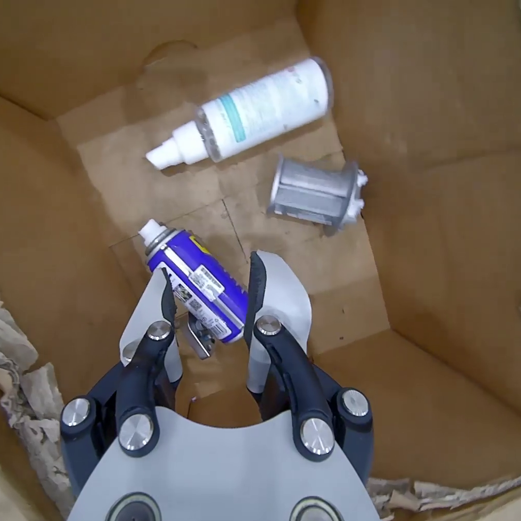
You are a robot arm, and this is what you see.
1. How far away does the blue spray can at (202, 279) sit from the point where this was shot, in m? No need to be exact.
roughly 0.19 m
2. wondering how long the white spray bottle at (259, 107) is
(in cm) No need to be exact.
roughly 14 cm
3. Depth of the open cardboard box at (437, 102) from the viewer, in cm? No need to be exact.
roughly 11 cm
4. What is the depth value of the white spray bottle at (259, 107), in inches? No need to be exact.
roughly 7 in
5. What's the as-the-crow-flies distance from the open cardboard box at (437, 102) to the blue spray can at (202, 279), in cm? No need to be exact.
roughly 17 cm
